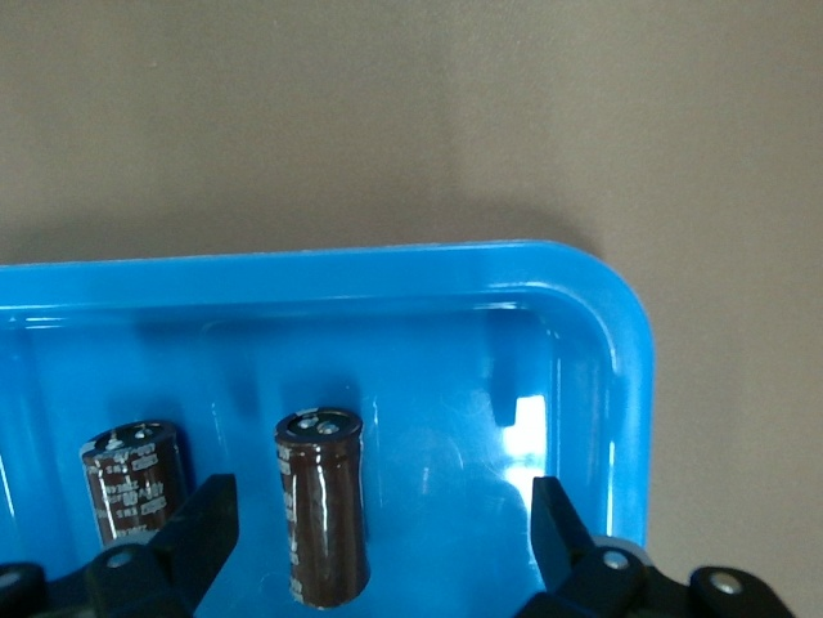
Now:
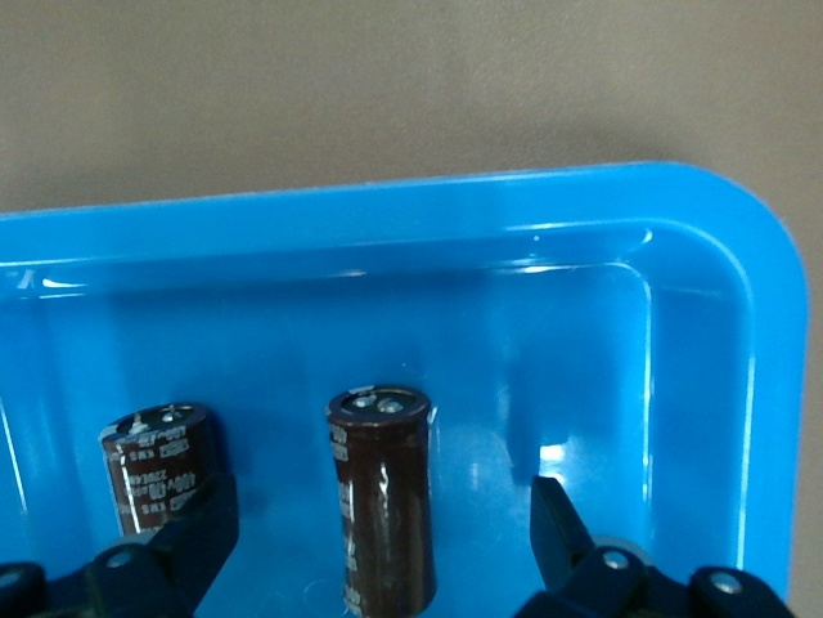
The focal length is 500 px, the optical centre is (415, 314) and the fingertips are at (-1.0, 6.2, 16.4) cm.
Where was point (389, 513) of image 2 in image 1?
[326, 517]
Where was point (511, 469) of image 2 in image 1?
[435, 476]
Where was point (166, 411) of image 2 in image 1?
[138, 428]
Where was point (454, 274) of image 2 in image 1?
[387, 316]
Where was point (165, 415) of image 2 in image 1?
[137, 432]
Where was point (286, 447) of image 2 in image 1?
[242, 459]
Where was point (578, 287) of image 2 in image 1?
[491, 328]
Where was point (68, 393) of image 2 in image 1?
[51, 411]
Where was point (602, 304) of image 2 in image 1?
[512, 342]
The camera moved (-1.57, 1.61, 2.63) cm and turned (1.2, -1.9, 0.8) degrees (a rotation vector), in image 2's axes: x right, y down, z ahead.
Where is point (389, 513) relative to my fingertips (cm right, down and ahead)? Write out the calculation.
In image 1: (326, 517)
Lens distortion: small
Without the rotation = (326, 517) rotated by (-1.2, 1.9, -0.8) degrees = (345, 529)
Shift in x = 345 − 389 = -44 px
Pixels from centre = 345 − 415 = -70 px
Depth = (focal length × move right − pixels from centre × move ahead) / shift = (500 × (-1.57) − (-70) × 2.63) / (-44) = (-785 − (-184.1)) / (-44) = -600.9 / (-44) = 13.7 cm
Right of the camera = (x − centre x) × depth / focal length = (389 − 415) × 13.7 / 500 = -0.7 cm
Down from the camera = (y − centre y) × depth / focal length = (513 − 314) × 13.7 / 500 = 5.5 cm
Offset = (right, down, depth) − fingertips = (-0.7, 5.5, 13.7) − (-1.0, 6.2, 16.4) = (0.3, -0.7, -2.7) cm
Between the fingers? maybe
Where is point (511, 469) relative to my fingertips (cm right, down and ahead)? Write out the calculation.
In image 1: (435, 476)
Lens distortion: small
Without the rotation = (435, 476) rotated by (-1.2, 1.9, -0.8) degrees = (454, 488)
Shift in x = 454 − 511 = -57 px
Pixels from centre = 454 − 415 = 39 px
Depth = (focal length × move right − pixels from centre × move ahead) / shift = (500 × (-1.57) − 39 × 2.63) / (-57) = (-785 − 102.57) / (-57) = -887.57 / (-57) = 15.6 cm
Right of the camera = (x − centre x) × depth / focal length = (511 − 415) × 15.6 / 500 = 3.0 cm
Down from the camera = (y − centre y) × depth / focal length = (469 − 314) × 15.6 / 500 = 4.8 cm
Offset = (right, down, depth) − fingertips = (3.0, 4.8, 15.6) − (-1.0, 6.2, 16.4) = (4.0, -1.4, -0.8) cm
Between the fingers? maybe
